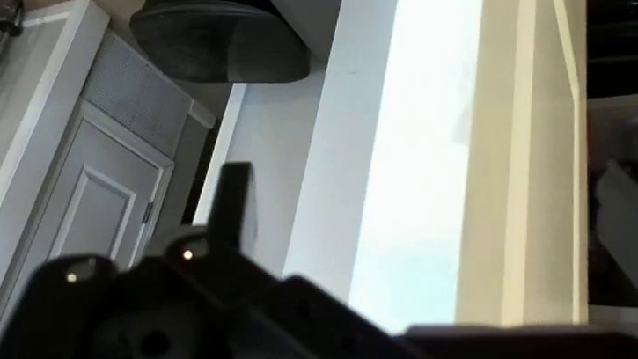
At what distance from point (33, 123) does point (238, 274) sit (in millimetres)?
2275

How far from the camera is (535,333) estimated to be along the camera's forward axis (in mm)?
101

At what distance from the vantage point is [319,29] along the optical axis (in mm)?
1268

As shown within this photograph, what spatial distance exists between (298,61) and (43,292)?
1.353m

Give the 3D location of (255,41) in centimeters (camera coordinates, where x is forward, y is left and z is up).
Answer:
(138.9, 13.8, 30.2)

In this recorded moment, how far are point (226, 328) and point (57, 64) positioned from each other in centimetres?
238.0

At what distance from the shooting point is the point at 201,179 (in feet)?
9.382

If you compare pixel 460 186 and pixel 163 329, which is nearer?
pixel 163 329

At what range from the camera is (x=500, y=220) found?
255mm

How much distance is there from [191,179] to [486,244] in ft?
8.846

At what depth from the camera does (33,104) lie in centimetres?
221.2

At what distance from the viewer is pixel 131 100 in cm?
254.8

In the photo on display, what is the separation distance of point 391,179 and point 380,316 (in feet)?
0.152

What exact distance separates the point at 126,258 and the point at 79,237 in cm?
24.5

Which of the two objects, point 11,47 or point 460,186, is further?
point 11,47

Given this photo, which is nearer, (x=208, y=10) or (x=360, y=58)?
(x=360, y=58)

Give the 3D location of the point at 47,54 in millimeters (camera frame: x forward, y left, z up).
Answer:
(2307, 988, 453)

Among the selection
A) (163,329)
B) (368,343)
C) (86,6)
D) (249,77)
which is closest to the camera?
(368,343)

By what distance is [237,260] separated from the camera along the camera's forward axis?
0.114 meters

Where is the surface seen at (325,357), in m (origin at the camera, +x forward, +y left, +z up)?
(0.084, -0.001, -0.023)

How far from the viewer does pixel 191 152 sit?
2858 millimetres

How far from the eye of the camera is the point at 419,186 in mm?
215

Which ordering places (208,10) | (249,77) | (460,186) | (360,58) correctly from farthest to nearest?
1. (249,77)
2. (208,10)
3. (360,58)
4. (460,186)
